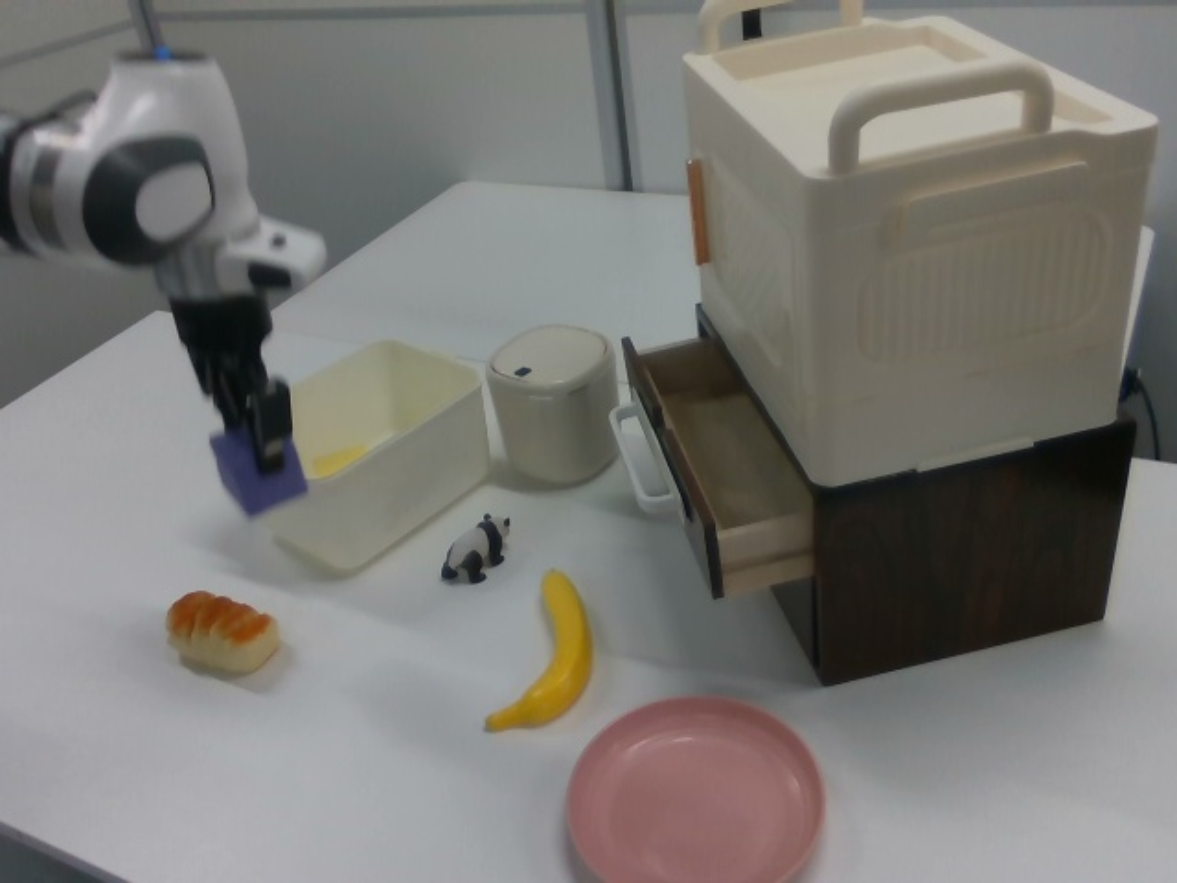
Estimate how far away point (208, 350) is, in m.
0.895
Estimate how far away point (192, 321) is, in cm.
88.3
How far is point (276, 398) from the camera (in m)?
0.907
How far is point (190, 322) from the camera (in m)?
0.885
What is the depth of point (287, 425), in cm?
93.2
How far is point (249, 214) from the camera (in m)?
0.862
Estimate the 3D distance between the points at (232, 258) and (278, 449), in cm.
18.4
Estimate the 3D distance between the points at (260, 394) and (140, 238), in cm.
17.9
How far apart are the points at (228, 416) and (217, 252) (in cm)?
19.4
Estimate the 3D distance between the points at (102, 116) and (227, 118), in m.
0.094
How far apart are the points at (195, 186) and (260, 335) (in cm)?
15.7
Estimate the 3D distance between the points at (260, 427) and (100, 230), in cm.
23.0
